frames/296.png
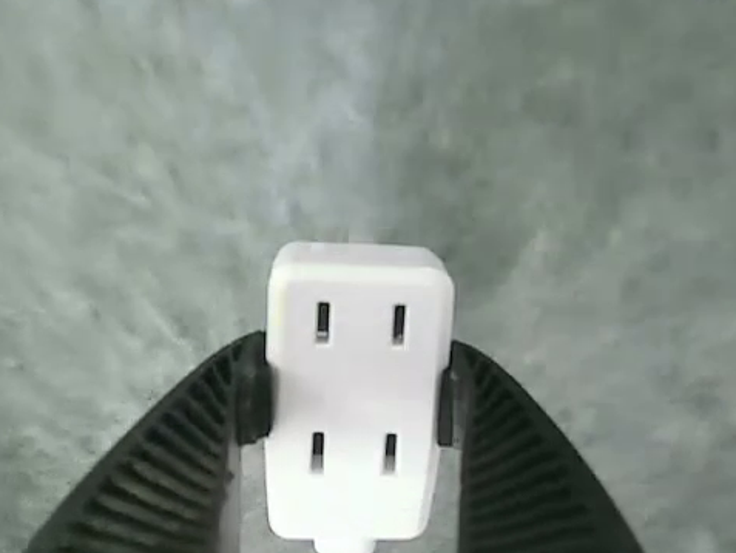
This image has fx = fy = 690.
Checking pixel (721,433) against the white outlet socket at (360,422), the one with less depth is the white outlet socket at (360,422).
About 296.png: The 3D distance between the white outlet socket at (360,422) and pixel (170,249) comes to 6.9 centimeters.
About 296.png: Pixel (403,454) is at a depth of 12.8 centimeters.
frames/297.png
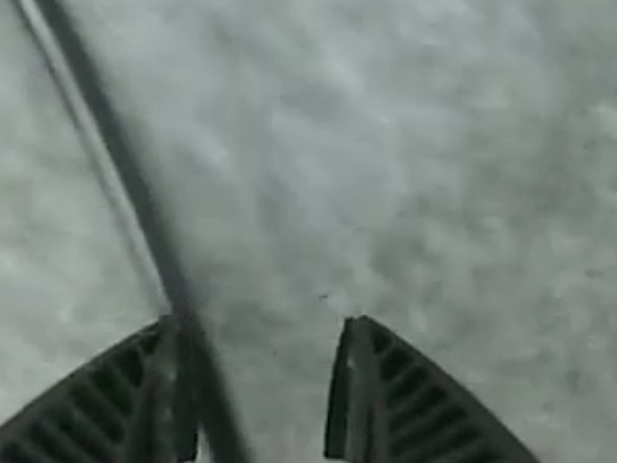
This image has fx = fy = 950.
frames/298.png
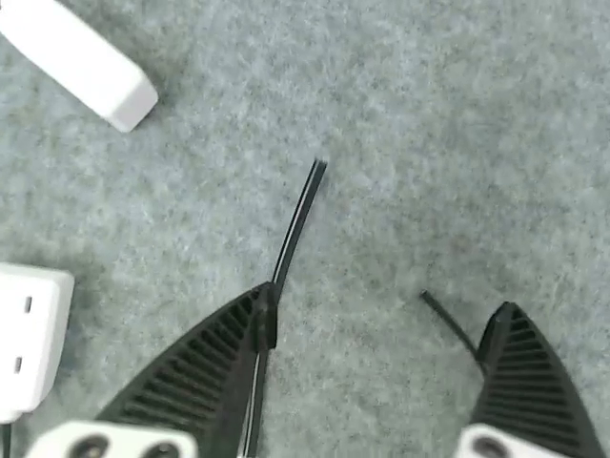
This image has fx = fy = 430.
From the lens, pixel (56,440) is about 7.0 centimeters away.
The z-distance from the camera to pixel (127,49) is 17.4 centimeters.
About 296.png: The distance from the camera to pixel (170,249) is 16.6 centimeters.
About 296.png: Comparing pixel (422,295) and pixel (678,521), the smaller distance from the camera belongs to pixel (422,295).
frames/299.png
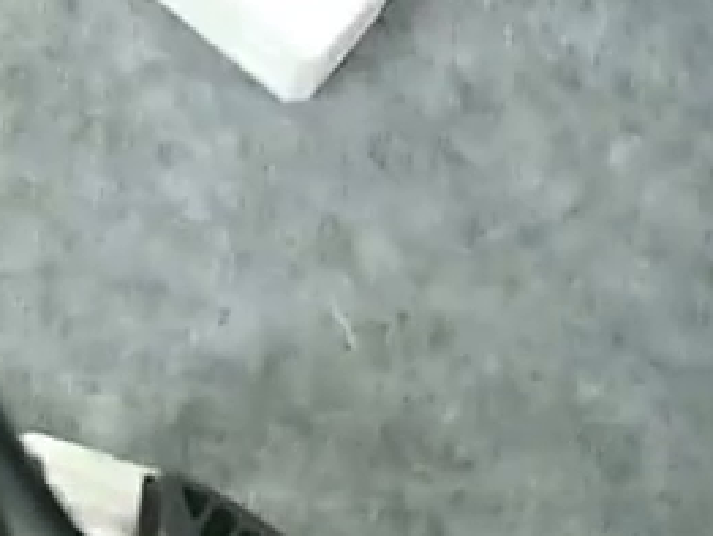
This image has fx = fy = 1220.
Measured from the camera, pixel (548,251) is 19.2 centimeters away.
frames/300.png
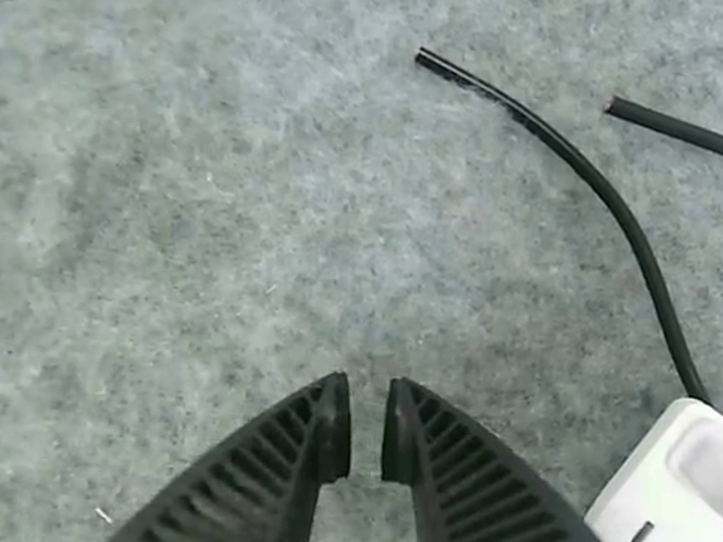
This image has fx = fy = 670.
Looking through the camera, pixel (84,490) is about 14.9 centimeters away.
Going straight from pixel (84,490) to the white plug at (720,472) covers 14.0 centimeters.
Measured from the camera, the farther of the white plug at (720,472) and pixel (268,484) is the white plug at (720,472).
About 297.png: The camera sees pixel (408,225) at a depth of 14.8 centimeters.
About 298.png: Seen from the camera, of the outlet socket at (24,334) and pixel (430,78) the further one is pixel (430,78).
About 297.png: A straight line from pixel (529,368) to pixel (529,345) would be 0.4 centimeters long.
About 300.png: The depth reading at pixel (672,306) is 17.6 centimeters.
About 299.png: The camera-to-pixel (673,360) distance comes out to 19.4 centimeters.
